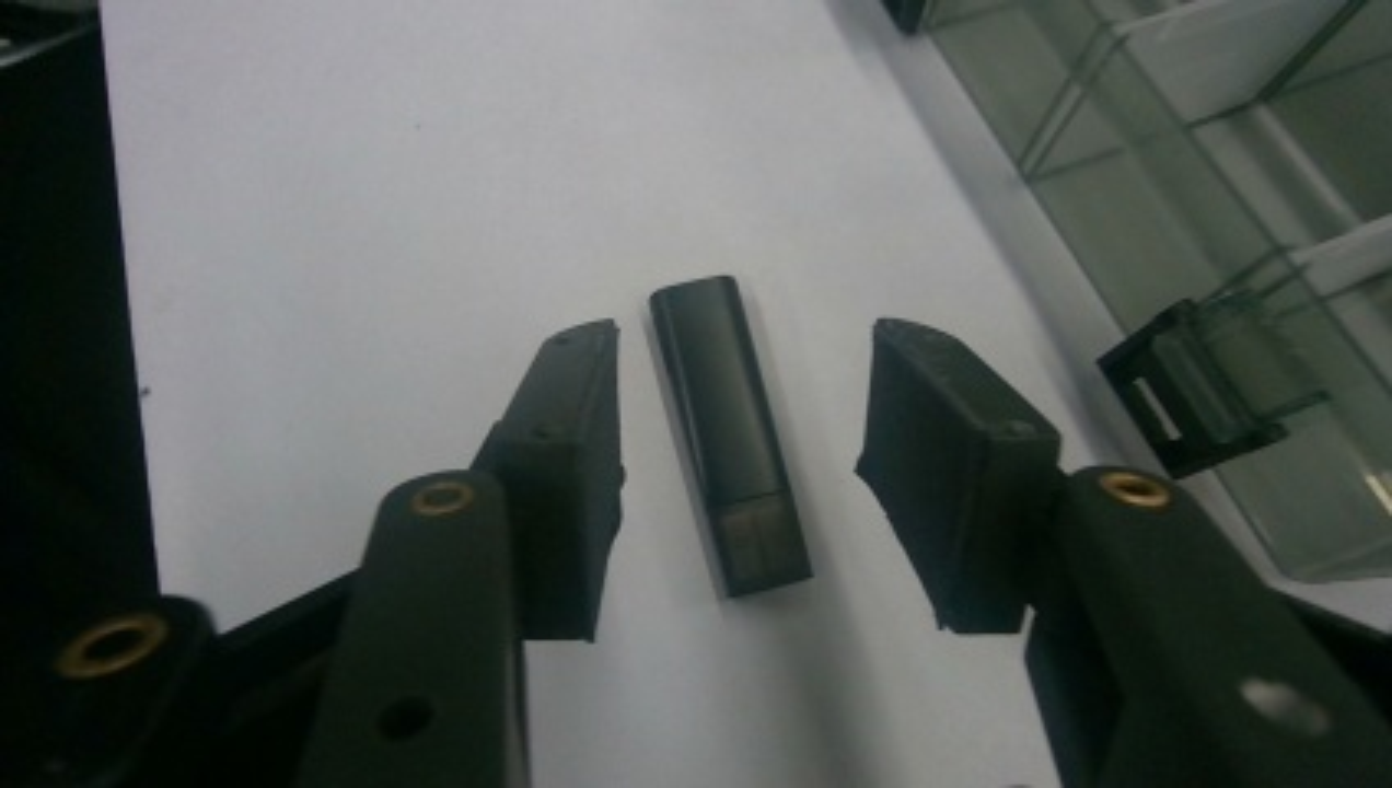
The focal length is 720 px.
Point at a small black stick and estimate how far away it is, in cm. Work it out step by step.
Pixel: (730, 431)
Edges: (689, 285), (769, 589)
Size in pixels = sqrt((769 - 689)**2 + (589 - 285)**2) = 314 px
Actual size ~ 6.0 cm
Depth = focal length * actual size / size in pixels = 720 * 6.0 / 314 = 13.8 cm
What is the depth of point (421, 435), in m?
0.143
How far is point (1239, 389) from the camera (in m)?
0.115
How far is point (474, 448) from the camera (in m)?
0.142
